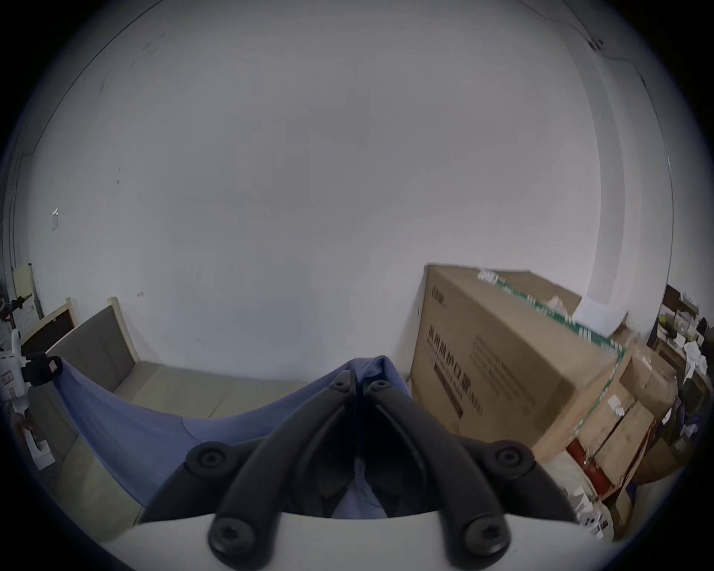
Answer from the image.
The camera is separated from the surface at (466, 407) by 43.0 cm.
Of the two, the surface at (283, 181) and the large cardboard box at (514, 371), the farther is the surface at (283, 181).
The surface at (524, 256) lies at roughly 76.1 cm from the camera.
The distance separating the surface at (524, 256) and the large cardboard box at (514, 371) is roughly 72.4 cm.
